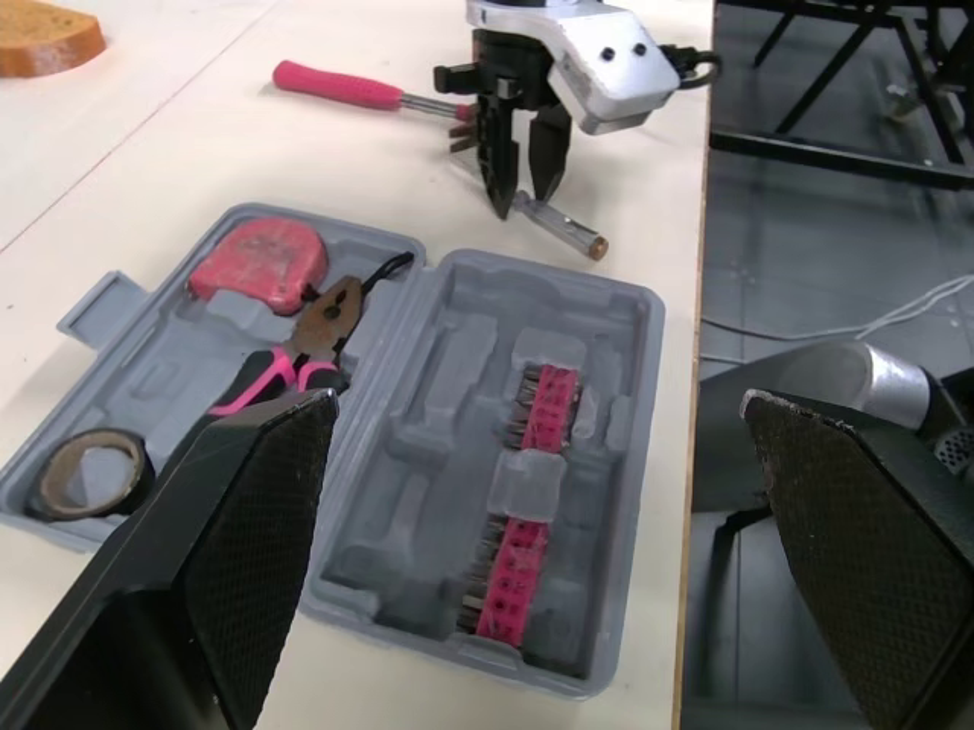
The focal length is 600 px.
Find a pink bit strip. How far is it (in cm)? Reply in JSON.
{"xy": [519, 558], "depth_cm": 23.2}
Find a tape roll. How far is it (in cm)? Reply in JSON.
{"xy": [52, 501], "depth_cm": 23.7}
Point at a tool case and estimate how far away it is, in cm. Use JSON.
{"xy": [442, 349], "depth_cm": 29.1}
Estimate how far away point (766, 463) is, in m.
0.097
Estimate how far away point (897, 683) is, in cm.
6.5
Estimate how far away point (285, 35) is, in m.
0.508
